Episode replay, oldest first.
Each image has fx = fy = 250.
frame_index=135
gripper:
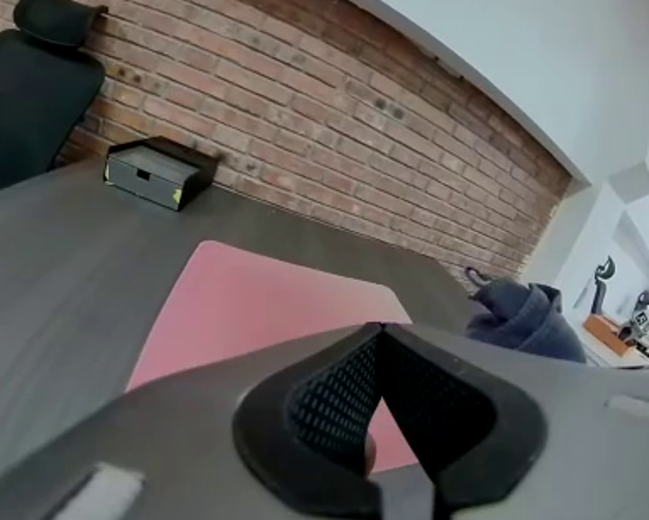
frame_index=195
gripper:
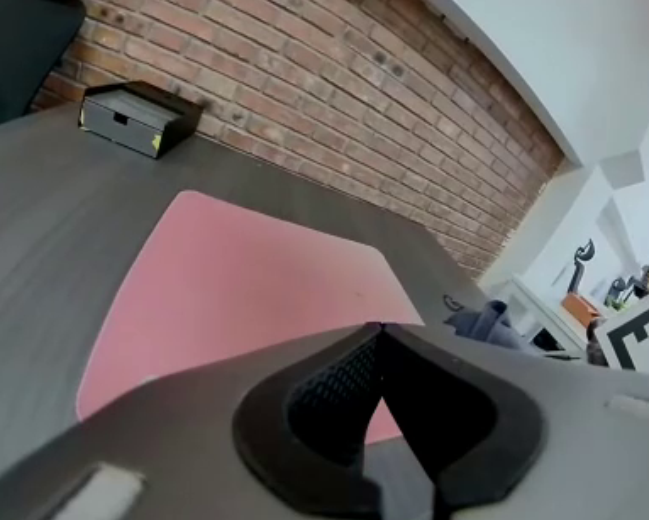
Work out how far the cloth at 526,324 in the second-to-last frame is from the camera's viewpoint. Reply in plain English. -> It's about 0.121 m away.
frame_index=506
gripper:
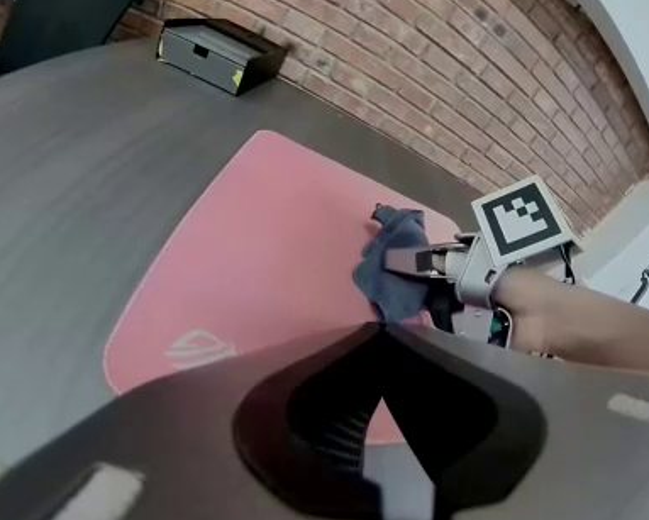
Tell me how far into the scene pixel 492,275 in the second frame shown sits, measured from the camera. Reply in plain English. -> The depth is 1.265 m.
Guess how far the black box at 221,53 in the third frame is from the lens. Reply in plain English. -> Close to 0.371 m.
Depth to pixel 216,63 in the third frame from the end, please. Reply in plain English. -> Roughly 0.596 m.
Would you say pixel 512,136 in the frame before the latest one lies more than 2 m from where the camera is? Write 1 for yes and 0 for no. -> 0
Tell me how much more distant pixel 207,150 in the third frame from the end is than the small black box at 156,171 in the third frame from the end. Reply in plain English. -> Around 0.206 m, I think.
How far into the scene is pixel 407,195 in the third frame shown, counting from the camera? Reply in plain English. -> About 0.491 m from the camera.
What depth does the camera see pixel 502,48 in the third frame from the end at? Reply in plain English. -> Pixel 502,48 in the third frame from the end sits about 0.485 m away.
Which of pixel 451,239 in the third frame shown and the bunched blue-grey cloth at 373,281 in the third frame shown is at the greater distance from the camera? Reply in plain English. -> Pixel 451,239 in the third frame shown lies farther out.
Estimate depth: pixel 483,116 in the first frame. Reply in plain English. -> The depth is 0.733 m.
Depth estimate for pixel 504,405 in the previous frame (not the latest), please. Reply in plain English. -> Somewhere near 0.049 m.
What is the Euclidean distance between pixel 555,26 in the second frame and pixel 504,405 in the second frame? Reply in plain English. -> Around 1.111 m, point to point.
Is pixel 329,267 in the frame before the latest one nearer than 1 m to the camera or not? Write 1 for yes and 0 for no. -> 1
